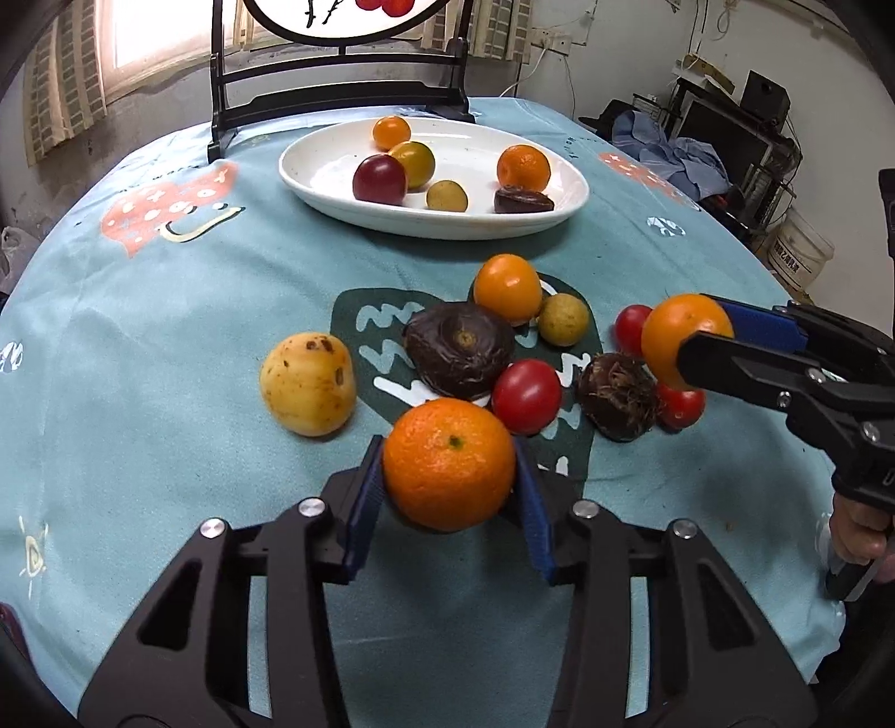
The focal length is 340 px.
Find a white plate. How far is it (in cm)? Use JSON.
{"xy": [318, 165], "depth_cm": 25.2}
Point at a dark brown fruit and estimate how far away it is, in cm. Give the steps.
Location: (458, 347)
Endpoints: (432, 389), (479, 305)
Apparent size = sqrt((479 - 432)^2 + (389 - 305)^2) = 96 px
Real size: about 4.2 cm
Distance from the camera = focal length * real size / apparent size = 340 * 4.2 / 96 = 14.9 cm
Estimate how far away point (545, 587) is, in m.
0.097
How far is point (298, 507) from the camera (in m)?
0.074
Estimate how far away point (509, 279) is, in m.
0.156
